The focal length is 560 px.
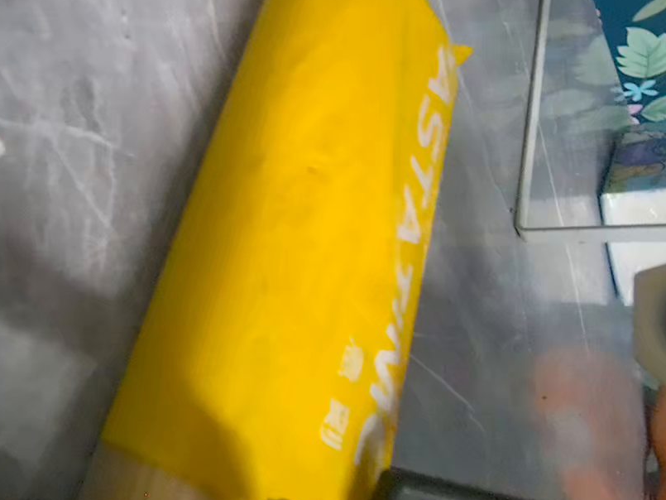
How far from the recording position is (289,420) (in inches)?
4.41

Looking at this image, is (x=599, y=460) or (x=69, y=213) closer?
(x=69, y=213)

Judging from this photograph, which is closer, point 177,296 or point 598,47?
point 177,296

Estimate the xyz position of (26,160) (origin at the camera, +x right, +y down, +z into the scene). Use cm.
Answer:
(-5.5, -1.5, 8.9)

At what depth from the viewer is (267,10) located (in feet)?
0.460

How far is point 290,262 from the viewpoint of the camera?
11.8cm

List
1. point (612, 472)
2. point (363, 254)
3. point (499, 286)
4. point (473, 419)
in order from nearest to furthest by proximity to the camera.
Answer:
point (363, 254) → point (473, 419) → point (499, 286) → point (612, 472)

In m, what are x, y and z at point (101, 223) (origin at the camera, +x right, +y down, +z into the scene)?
(-0.046, -0.005, 0.103)

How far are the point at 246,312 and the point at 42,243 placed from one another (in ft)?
0.134

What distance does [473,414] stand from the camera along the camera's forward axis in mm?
276

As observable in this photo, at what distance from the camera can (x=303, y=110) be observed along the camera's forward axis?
0.128 meters

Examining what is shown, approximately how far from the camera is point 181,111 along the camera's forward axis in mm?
124

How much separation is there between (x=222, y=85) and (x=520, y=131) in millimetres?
262

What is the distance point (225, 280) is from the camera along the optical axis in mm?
108

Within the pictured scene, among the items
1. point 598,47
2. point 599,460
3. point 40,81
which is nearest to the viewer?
point 40,81

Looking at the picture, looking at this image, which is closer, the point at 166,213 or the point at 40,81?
the point at 40,81

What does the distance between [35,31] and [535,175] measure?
33.4cm

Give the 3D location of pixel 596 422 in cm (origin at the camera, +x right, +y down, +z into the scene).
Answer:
(17.5, 11.4, 48.2)

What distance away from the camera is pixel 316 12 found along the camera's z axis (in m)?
0.136

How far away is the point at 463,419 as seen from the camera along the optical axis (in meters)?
0.265

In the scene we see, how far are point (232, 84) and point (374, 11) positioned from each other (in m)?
0.040

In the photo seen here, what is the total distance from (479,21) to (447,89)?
146 mm

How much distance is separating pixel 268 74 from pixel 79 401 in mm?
79
